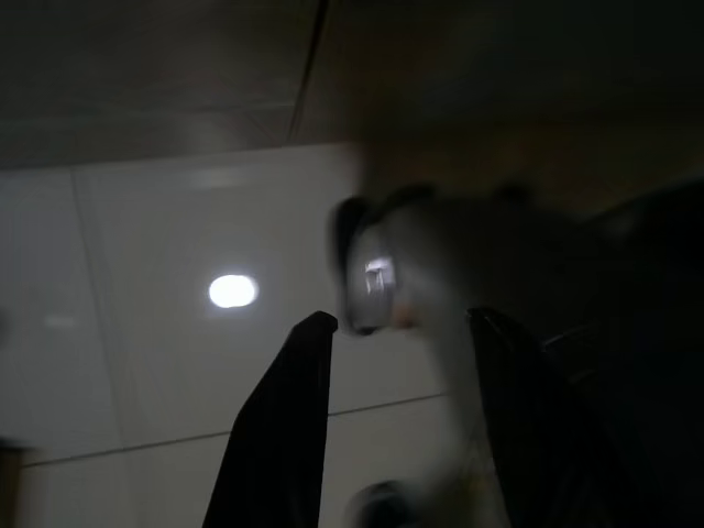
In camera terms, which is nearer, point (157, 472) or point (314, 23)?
point (314, 23)

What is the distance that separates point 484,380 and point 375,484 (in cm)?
68.8

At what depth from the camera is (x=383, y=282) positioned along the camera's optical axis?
29.2 centimetres

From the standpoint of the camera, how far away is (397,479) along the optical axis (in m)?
0.704

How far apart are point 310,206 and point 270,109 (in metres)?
0.187

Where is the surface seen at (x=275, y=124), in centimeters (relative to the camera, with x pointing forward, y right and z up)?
(48.8, -8.8, 15.3)

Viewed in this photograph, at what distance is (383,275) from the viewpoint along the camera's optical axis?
0.964 feet

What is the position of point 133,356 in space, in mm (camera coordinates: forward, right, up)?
(617, -308, -128)

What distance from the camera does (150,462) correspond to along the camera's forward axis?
2.108 ft

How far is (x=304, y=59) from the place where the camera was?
325 millimetres

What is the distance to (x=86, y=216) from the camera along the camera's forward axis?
0.578 meters

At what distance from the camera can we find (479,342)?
0.097 metres

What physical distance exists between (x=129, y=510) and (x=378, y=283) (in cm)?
60.2

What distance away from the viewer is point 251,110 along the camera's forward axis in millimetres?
432

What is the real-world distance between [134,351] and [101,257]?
135mm

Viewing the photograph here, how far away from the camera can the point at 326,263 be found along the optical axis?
0.622m

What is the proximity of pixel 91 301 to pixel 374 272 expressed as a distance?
1.536 ft

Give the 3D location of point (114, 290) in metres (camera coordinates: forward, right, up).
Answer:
(0.600, -0.325, -0.035)

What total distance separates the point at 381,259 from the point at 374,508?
54.9cm
